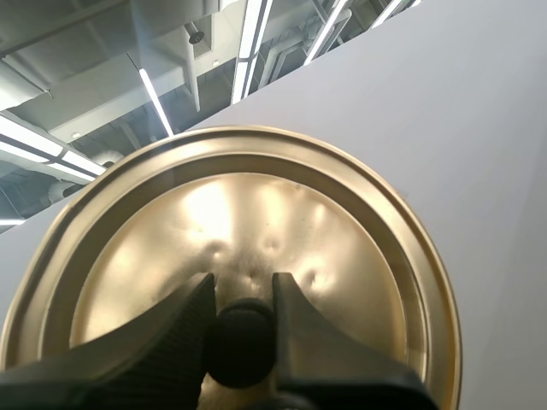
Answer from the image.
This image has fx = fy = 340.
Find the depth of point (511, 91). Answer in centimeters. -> 27.7cm
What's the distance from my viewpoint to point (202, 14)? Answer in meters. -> 0.377m
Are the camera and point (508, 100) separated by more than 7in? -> Yes
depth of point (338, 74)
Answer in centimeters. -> 24.2cm
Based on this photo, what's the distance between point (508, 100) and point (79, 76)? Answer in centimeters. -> 44.3cm
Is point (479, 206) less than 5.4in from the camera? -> No
